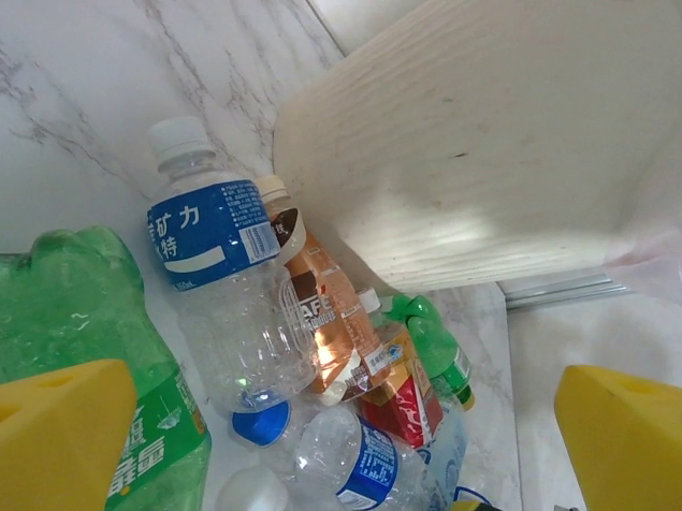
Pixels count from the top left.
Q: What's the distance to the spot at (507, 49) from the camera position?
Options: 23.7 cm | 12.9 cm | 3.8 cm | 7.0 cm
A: 23.7 cm
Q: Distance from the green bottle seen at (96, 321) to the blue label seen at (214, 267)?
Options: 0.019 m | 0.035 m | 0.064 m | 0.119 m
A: 0.064 m
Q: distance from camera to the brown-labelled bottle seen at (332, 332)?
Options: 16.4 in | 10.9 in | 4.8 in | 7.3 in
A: 10.9 in
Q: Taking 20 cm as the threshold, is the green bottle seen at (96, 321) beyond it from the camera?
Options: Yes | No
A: No
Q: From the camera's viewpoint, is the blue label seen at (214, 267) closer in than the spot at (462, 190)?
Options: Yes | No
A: Yes
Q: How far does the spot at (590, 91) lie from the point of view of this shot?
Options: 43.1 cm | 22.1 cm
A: 22.1 cm
